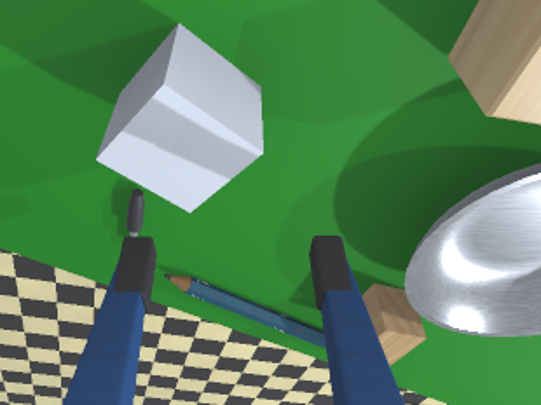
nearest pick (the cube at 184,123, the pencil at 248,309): cube
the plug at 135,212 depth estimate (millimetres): 183
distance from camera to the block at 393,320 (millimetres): 228
